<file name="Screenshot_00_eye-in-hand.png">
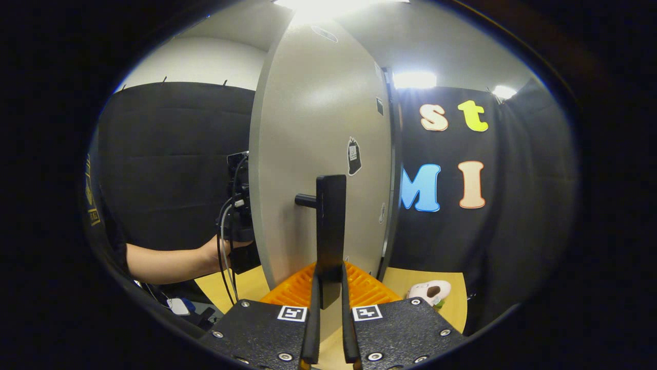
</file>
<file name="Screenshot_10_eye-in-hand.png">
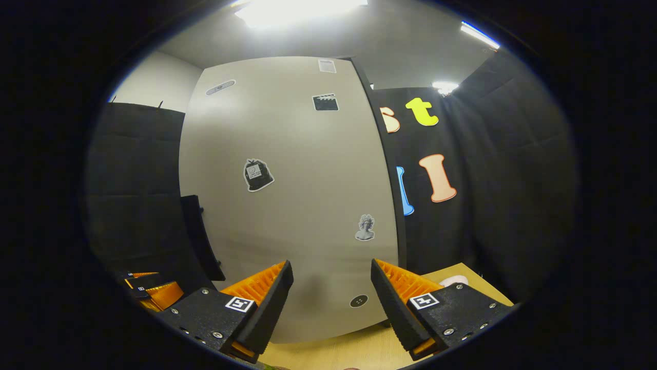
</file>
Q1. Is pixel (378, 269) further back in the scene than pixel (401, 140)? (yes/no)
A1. No.

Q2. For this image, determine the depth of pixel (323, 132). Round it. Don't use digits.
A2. Twenty-four centimetres.

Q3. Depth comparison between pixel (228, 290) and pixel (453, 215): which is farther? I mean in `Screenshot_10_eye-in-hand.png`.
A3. Pixel (453, 215).

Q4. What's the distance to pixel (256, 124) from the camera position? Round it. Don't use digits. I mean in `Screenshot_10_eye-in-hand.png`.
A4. Twenty centimetres.

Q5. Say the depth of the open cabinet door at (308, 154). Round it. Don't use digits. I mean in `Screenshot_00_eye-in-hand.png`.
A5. Fourteen centimetres.

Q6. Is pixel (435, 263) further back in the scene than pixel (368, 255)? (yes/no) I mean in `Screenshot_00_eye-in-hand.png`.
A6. Yes.

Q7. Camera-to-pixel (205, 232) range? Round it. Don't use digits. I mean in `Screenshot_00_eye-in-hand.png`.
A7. Seventy-three centimetres.

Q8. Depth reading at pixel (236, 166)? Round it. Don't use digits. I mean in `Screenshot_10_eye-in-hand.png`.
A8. Eighteen centimetres.

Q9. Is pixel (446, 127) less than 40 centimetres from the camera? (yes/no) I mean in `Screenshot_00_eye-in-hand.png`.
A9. No.

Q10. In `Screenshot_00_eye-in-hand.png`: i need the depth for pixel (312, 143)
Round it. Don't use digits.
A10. Fourteen centimetres.

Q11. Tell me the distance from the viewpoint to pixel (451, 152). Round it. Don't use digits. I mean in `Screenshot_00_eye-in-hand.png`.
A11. Seventy-eight centimetres.

